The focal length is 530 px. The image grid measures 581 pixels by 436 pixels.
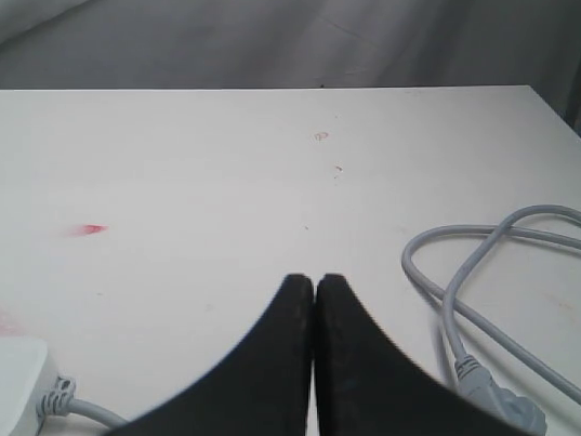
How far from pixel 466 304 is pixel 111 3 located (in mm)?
792

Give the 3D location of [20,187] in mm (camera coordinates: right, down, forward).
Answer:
(-242, -28, 489)

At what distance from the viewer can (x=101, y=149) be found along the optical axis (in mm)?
546

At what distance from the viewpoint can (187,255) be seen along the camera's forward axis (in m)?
0.410

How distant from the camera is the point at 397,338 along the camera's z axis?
341 millimetres

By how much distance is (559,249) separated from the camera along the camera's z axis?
40.9cm

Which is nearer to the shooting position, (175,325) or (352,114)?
(175,325)

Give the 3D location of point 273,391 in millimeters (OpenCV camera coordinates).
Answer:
(-2, 22, 70)

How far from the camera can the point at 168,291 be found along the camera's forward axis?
0.379 m

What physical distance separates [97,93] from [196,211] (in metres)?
0.300

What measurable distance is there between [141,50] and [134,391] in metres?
0.755

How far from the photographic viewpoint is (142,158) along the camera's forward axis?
53.1 centimetres

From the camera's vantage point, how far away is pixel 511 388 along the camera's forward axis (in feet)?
1.014

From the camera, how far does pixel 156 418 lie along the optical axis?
0.063 meters

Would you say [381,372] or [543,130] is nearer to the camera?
[381,372]

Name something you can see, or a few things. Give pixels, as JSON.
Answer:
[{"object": "looped cord", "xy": [466, 271]}]

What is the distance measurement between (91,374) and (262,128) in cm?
33.4

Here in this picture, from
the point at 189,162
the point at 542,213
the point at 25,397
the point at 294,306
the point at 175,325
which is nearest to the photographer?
the point at 294,306
